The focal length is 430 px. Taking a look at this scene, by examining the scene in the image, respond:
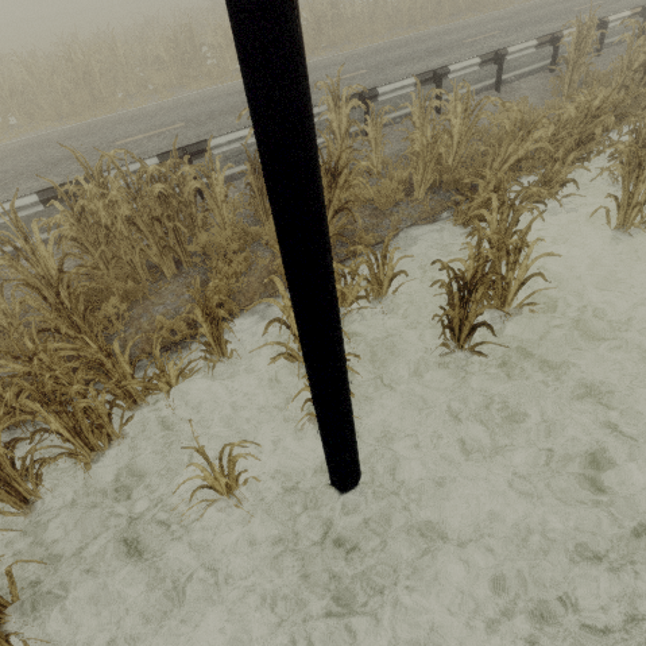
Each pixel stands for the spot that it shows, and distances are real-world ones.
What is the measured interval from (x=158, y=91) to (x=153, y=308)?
13.1 meters

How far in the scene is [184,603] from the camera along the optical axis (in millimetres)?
3833

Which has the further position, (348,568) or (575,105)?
(575,105)

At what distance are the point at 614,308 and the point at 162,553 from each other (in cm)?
610

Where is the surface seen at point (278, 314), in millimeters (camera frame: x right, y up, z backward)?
(-610, 137, -5973)

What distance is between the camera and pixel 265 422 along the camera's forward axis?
16.5ft

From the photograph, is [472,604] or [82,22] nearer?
[472,604]

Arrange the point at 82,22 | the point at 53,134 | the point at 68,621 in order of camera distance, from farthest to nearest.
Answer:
1. the point at 82,22
2. the point at 53,134
3. the point at 68,621

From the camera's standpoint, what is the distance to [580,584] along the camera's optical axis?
3619mm

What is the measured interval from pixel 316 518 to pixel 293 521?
8.5 inches

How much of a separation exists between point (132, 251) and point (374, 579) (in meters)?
4.75

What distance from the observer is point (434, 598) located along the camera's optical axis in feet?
12.0

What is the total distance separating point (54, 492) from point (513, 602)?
4.44 m

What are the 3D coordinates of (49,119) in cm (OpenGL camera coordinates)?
(-913, 683, -1394)

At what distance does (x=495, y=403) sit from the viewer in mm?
4891

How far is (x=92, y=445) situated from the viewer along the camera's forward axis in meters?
4.48

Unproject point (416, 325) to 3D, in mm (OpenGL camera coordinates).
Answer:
(1275, -12, -5907)

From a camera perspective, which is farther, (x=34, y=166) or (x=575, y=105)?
(x=34, y=166)

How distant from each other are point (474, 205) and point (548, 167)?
1542 mm

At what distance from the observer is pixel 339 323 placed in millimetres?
2596

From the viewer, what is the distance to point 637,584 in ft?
11.7

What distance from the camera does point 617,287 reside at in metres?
6.09

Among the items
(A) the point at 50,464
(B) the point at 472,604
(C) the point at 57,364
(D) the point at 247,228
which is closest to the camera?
(B) the point at 472,604
